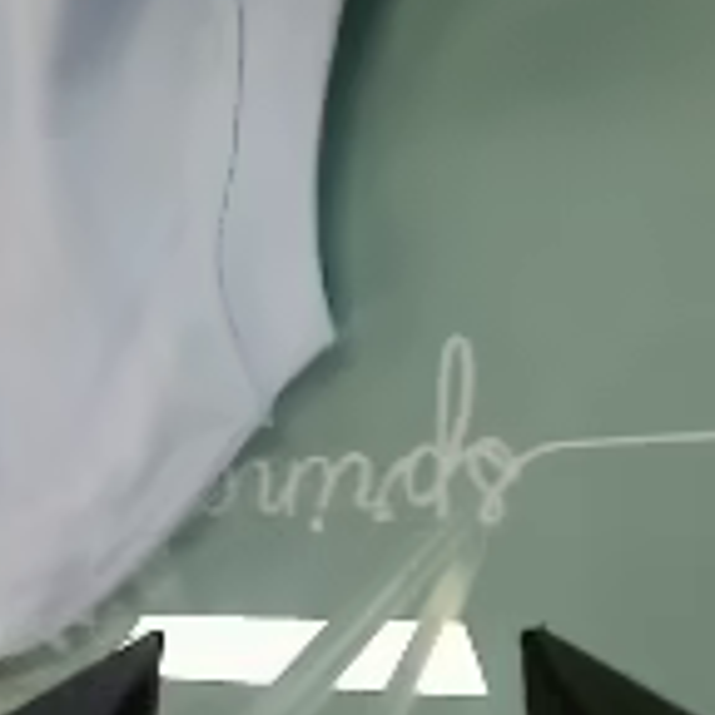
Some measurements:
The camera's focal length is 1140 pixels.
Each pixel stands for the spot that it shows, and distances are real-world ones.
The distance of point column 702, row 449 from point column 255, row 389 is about 107 mm.
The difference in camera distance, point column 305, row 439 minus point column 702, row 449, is 50 mm.
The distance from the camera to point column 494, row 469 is 253 mm.
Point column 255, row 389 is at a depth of 279 mm.
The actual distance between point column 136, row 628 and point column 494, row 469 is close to 135 mm.
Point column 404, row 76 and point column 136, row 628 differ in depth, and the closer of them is point column 404, row 76.
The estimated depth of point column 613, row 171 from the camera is 220 mm.
